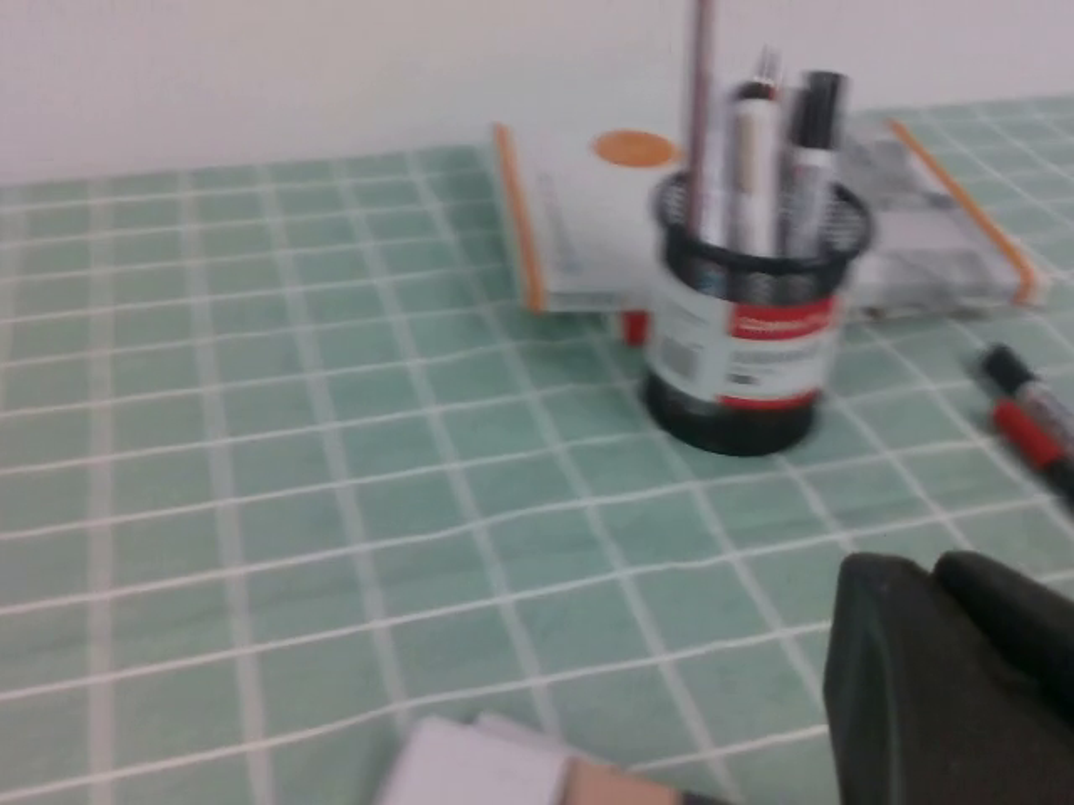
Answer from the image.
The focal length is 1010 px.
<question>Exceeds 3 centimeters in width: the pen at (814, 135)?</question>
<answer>no</answer>
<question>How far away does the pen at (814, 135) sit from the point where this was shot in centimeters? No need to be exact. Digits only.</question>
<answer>44</answer>
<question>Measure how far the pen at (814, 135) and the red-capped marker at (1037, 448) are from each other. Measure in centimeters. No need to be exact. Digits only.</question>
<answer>18</answer>
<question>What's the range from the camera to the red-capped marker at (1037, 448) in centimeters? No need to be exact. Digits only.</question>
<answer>48</answer>
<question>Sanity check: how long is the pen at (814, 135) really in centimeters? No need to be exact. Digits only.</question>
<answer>8</answer>
